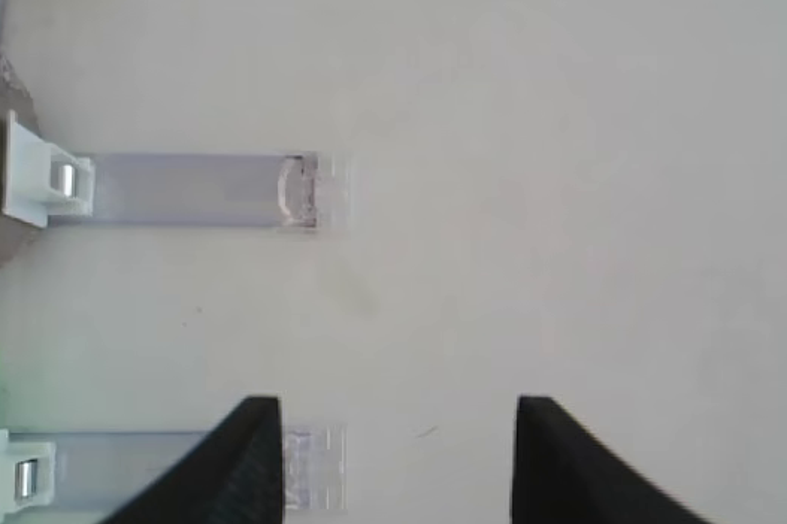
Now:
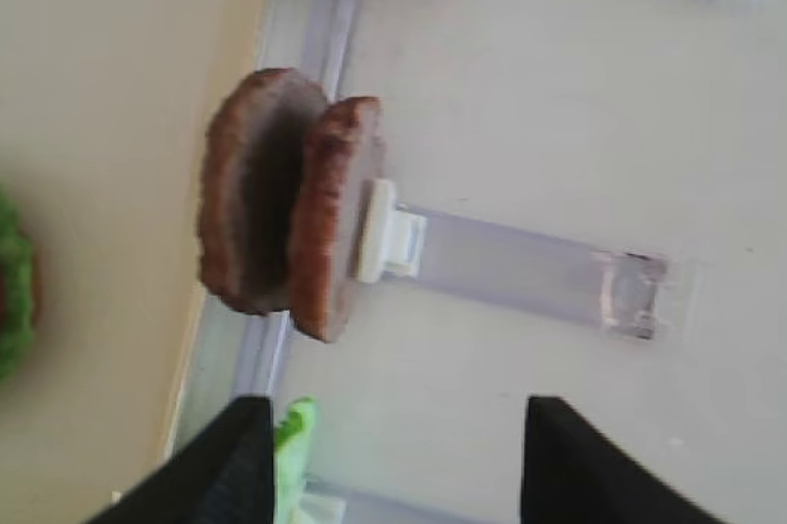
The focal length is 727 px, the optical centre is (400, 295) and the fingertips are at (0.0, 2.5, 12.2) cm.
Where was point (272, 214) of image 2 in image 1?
out of view
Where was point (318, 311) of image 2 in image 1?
out of view
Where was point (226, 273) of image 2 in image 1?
out of view
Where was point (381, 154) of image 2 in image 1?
[26, 102]
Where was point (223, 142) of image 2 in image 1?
out of view
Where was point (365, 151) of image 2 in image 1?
out of view
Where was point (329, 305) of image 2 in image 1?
out of view
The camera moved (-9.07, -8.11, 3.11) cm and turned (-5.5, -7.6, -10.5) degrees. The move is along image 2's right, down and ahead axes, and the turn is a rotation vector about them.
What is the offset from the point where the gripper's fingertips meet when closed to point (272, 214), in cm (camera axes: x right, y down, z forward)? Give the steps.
Match in image 1: out of view, so can't triangulate
Estimated depth ≈ 26.0 cm
Right of the camera = (x − centre x) × depth / focal length = (272 − 400) × 26.0 / 727 = -4.6 cm
Down from the camera = (y − centre y) × depth / focal length = (214 − 295) × 26.0 / 727 = -2.9 cm
Offset = (right, down, depth) − fingertips = (-4.6, -2.9, 26.0) − (0.0, 2.5, 12.2) = (-4.6, -5.4, 13.8) cm
Between the fingers? no
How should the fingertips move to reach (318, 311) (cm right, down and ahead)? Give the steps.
Match in image 1: out of view, so can't triangulate
Estimated depth ≈ 23.5 cm
Right of the camera = (x − centre x) × depth / focal length = (318 − 400) × 23.5 / 727 = -2.7 cm
Down from the camera = (y − centre y) × depth / focal length = (311 − 295) × 23.5 / 727 = 0.5 cm
Offset = (right, down, depth) − fingertips = (-2.7, 0.5, 23.5) − (0.0, 2.5, 12.2) = (-2.7, -2.0, 11.3) cm
Between the fingers? no
